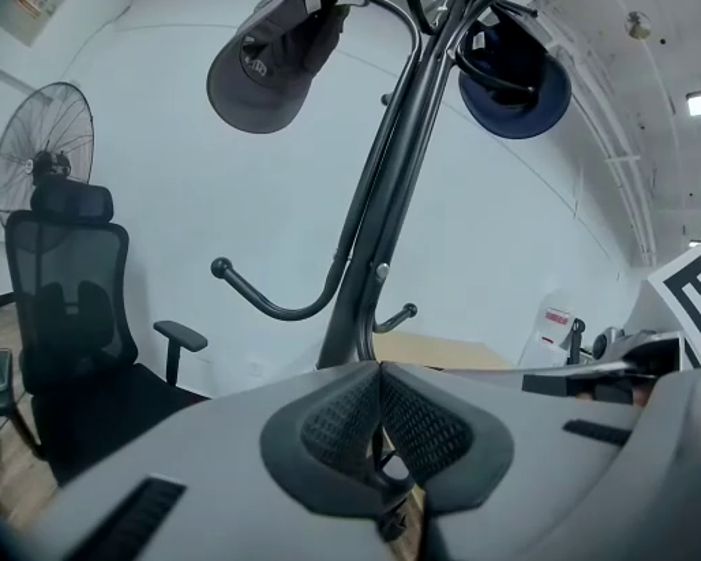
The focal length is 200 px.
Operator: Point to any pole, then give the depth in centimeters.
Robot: (379, 190), 16.5 cm
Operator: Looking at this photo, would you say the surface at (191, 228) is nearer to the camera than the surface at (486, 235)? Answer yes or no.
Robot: yes
